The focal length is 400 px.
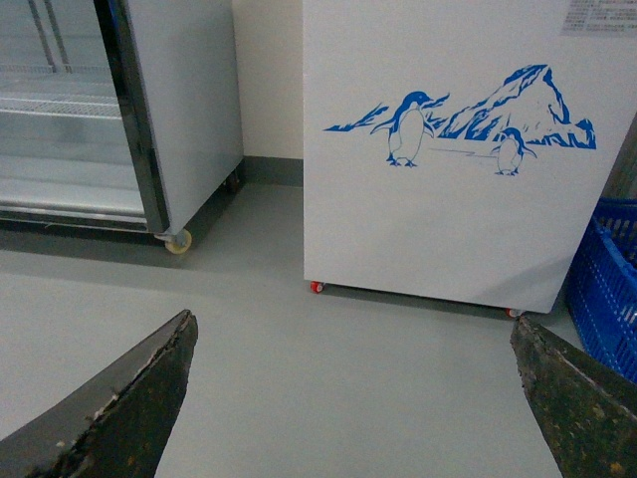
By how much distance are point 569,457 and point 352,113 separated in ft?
2.02

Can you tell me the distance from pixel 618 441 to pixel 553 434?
0.02m

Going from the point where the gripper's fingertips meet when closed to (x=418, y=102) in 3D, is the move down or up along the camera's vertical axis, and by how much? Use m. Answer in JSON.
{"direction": "up", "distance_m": 0.243}

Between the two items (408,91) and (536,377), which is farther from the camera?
(408,91)

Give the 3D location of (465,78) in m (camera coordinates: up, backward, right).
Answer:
(0.247, -0.586, 0.218)

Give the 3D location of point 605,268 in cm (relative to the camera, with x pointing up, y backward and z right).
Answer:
(-4.2, -70.6, 51.6)

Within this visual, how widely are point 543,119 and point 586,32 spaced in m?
0.12

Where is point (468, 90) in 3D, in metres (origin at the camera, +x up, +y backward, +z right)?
(0.232, -0.592, 0.225)

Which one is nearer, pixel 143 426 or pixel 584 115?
pixel 143 426

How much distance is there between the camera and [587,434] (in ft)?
0.25

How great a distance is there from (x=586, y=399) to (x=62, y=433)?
0.09 metres

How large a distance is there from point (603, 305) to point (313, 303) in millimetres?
605

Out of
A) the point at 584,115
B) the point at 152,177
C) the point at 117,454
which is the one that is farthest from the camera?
the point at 152,177

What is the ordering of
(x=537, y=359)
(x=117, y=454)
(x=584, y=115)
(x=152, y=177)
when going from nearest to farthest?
(x=117, y=454)
(x=537, y=359)
(x=584, y=115)
(x=152, y=177)

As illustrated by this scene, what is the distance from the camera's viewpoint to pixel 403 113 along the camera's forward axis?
2.060 ft

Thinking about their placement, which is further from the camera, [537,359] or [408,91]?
[408,91]

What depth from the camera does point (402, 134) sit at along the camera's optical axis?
642mm

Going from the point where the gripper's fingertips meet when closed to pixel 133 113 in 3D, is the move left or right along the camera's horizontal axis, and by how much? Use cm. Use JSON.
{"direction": "left", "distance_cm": 36.6}

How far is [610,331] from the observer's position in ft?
2.26

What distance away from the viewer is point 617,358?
0.67 meters

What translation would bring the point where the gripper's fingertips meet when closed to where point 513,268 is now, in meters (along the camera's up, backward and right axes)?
(-0.020, -0.591, 0.332)

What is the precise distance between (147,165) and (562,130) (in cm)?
76.5

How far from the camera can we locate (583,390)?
76 mm

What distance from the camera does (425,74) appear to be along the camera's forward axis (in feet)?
1.95

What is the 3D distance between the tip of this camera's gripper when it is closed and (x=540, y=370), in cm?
4.3

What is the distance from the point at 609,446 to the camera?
0.07m

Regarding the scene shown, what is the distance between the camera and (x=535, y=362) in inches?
3.53
